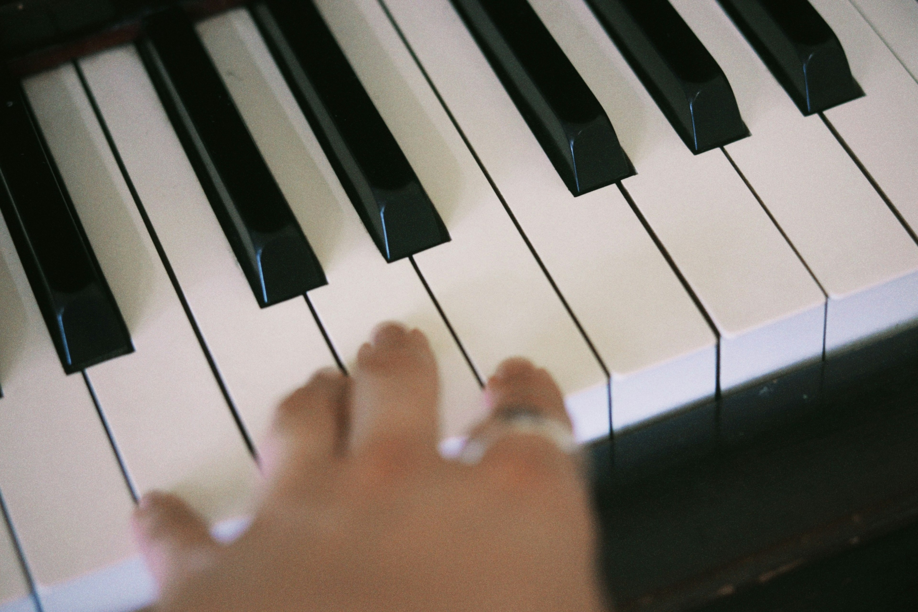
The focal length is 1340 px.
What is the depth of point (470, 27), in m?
0.42
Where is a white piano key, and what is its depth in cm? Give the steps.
Position in the image: (164, 340)
Endpoints: (51, 72), (212, 519)
Size in the image = sqrt((212 - 51)**2 + (519 - 72)**2) = 475 px
Real size ~ 13.1 cm
Distance = focal length * real size / size in the image = 1340 * 13.1 / 475 = 37.0 cm
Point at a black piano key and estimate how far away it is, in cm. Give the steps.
Position in the image: (229, 162)
Endpoints: (155, 14), (296, 294)
Size in the image = sqrt((296 - 155)**2 + (294 - 14)**2) = 313 px
Real size ~ 9.0 cm
Distance = focal length * real size / size in the image = 1340 * 9.0 / 313 = 38.5 cm
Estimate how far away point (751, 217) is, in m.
0.38
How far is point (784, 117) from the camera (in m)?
0.40
